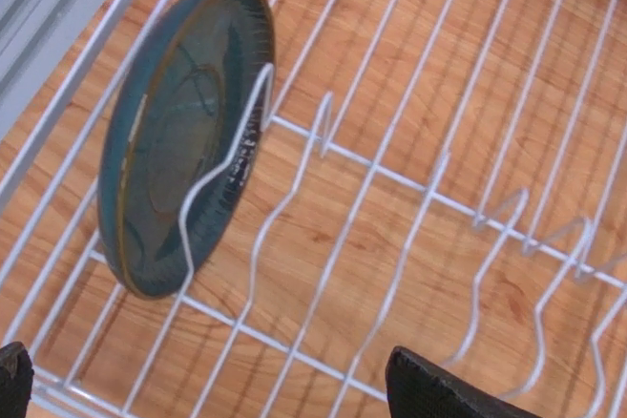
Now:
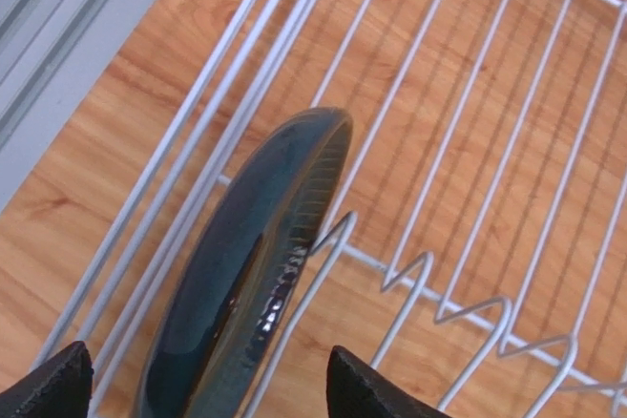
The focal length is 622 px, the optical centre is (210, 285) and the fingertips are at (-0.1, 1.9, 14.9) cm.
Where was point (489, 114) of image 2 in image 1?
[420, 30]
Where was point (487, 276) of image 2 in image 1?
[421, 158]
